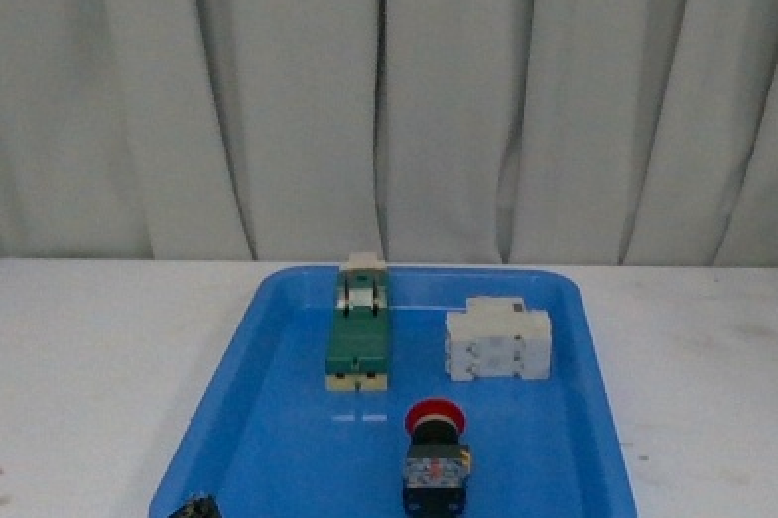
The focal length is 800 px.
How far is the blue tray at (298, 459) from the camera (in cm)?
51.8
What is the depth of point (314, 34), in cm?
63.8
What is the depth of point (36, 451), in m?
0.525
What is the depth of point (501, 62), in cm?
63.8
